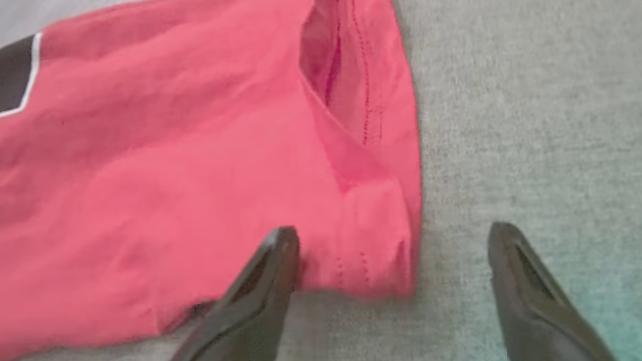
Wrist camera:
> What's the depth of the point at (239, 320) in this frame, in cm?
around 8.3 cm
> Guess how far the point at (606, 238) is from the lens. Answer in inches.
around 4.0 in
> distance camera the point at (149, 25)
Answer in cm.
around 21.7 cm
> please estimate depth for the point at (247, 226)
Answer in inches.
around 5.3 in
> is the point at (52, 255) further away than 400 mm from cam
no
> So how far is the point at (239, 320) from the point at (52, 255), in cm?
around 10.4 cm
